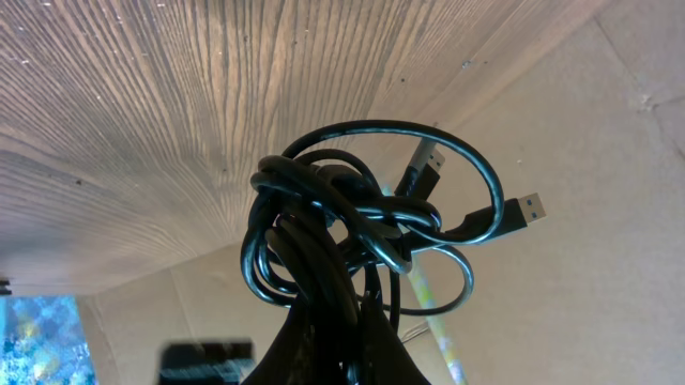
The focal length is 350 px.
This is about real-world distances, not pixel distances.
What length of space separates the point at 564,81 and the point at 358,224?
0.48 m

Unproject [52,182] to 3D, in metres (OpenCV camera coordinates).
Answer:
(-0.233, -0.009, 0.276)

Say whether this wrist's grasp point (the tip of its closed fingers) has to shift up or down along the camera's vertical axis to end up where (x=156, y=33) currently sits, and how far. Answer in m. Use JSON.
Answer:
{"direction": "up", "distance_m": 0.116}

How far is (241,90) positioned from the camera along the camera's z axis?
0.844 ft

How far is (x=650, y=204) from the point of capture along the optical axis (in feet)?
1.35

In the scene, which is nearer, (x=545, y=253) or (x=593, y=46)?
(x=593, y=46)

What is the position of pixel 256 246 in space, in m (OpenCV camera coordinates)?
(-0.027, 0.017, 0.108)

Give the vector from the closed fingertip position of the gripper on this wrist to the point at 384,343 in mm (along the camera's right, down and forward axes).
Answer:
(9, -4, -28)

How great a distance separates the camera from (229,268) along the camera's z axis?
92.9 centimetres

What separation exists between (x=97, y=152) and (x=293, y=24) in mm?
177

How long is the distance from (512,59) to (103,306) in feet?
3.30

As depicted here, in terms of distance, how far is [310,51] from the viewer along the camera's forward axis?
9.67 inches

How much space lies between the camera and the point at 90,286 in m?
0.71

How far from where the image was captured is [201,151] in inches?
12.95

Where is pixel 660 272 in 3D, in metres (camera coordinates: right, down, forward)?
(0.397, 0.099, 0.431)

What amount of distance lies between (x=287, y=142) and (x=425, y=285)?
77.0cm

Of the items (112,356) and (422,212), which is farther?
(112,356)

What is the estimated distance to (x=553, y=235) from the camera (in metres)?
0.55

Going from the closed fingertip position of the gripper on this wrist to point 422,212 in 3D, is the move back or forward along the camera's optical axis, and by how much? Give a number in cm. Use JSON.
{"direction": "forward", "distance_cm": 2.7}

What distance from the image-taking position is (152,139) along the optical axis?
274mm

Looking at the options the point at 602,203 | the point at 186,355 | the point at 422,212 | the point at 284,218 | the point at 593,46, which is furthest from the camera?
the point at 602,203

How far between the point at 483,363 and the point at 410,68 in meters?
0.83

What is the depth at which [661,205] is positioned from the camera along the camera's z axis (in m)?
0.40

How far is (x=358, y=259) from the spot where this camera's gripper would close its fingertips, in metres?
0.02

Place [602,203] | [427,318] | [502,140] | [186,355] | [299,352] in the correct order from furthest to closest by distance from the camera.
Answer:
[427,318]
[502,140]
[602,203]
[186,355]
[299,352]

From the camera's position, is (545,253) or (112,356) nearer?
(545,253)

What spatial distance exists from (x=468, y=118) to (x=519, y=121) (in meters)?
0.10
